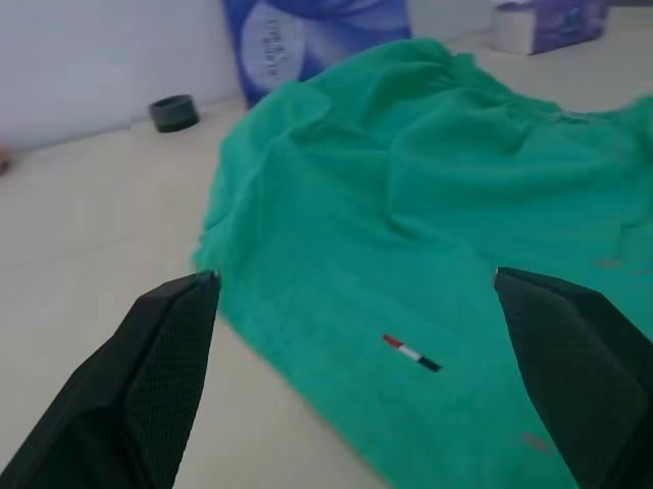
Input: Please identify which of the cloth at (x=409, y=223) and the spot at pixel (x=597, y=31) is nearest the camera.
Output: The cloth at (x=409, y=223).
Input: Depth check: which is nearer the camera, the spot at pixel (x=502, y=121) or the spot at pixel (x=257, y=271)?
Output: The spot at pixel (x=257, y=271).
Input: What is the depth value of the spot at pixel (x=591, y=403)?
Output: 6.7 cm.
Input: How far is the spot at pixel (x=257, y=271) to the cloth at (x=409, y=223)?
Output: 9.8 cm.
